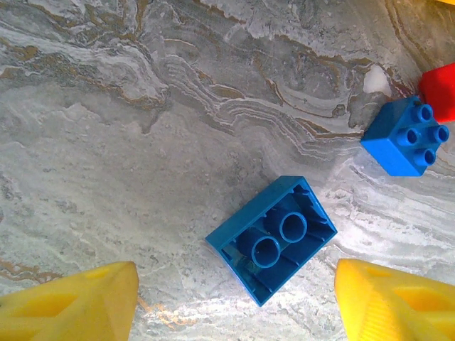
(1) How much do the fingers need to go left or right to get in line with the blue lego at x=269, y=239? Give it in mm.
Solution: 15 mm to the right
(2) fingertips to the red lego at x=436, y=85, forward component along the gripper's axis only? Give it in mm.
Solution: ~100 mm
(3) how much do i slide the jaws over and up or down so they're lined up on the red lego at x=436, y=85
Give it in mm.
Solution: 118 mm to the right / 47 mm up
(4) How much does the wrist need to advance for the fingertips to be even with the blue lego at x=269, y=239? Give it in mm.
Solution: ~26 mm
